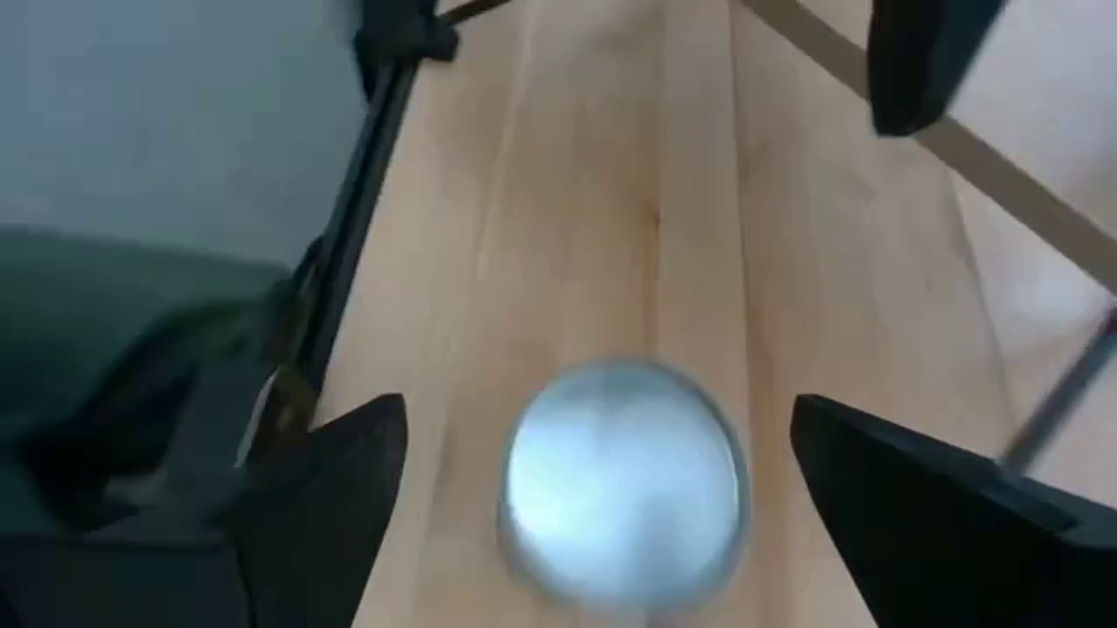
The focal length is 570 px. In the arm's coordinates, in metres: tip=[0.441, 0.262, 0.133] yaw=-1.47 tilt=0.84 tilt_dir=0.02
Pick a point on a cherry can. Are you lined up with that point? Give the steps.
Cherry can: pixel (623, 466)
Spot straight below the gripper: (578, 467)
Offset right in the picture ~ 0.012 m
Offset up in the picture ~ 0.000 m
Picture right, in the arm's axes = (cos(yaw), sin(yaw)) = (cos(-1.47), sin(-1.47)) = (0.101, -0.995)
Picture up, in the arm's axes = (-sin(yaw), cos(yaw)) = (0.995, 0.101)
Move = offset right * picture right + offset up * picture up = 0.012 * (0.101, -0.995) + 0.000 * (0.995, 0.101) = (0.001, -0.012) m
Goal = tip + move = (0.441, 0.262) + (0.001, -0.012) = (0.442, 0.250) m
Length of the move = sqrt(0.001**2 + (-0.012)**2) = 0.012 m
Lined up (within 0.02 m)? 0.012 < 0.02, so yes
